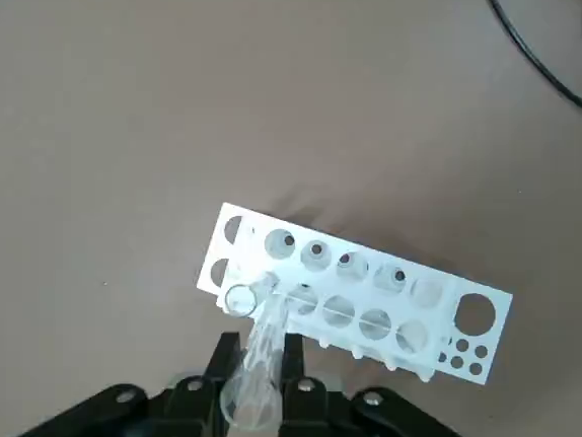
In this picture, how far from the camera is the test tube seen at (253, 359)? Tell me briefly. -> Roughly 13 cm.
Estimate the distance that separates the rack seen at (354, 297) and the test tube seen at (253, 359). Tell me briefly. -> approx 17 cm
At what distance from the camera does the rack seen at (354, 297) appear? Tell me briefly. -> 29 cm or so.
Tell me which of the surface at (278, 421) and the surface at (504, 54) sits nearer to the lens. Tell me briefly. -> Closer: the surface at (278, 421)
